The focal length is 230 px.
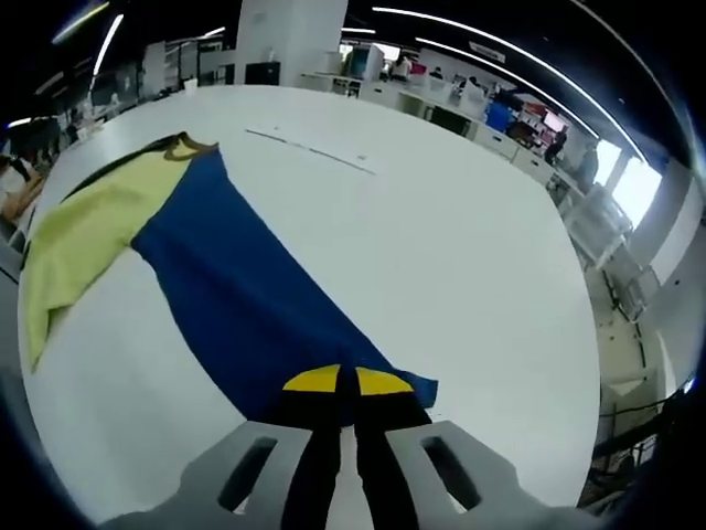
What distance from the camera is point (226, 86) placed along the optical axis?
929 mm

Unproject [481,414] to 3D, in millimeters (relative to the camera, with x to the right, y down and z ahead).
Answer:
(98, 110, 125)

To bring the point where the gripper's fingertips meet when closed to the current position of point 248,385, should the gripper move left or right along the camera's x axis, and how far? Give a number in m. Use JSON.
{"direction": "left", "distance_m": 0.073}

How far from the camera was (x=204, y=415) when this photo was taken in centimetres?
10.1

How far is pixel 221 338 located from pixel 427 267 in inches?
7.30

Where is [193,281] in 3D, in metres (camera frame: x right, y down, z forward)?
(-0.126, 0.013, 0.160)

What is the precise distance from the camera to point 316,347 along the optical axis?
0.480 feet

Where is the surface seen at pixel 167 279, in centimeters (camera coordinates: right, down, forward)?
(-15.4, 1.2, 15.5)

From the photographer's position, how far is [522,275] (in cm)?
23.5

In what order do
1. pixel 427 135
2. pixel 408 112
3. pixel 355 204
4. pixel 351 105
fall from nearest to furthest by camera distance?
pixel 355 204
pixel 427 135
pixel 351 105
pixel 408 112

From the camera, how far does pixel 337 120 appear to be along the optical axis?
1.636 ft

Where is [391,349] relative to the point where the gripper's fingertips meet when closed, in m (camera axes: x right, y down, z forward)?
(0.018, 0.004, 0.027)

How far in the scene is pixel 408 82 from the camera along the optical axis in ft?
10.75

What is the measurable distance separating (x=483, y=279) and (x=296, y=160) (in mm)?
296

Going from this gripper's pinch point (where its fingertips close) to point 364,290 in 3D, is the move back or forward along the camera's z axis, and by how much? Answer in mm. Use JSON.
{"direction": "forward", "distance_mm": 57}

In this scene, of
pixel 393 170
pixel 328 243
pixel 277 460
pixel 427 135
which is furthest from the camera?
pixel 427 135

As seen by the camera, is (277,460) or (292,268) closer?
(277,460)

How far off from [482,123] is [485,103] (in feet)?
0.83

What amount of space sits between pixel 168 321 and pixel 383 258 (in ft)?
0.63

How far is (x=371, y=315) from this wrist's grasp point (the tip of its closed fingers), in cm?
4.8

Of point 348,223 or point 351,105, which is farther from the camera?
point 351,105

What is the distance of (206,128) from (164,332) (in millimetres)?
496

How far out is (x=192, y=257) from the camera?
17.4 centimetres

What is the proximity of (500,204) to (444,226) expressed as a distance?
0.20m

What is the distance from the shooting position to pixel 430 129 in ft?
2.06

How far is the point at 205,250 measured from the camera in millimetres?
181

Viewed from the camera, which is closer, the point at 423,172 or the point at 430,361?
the point at 430,361
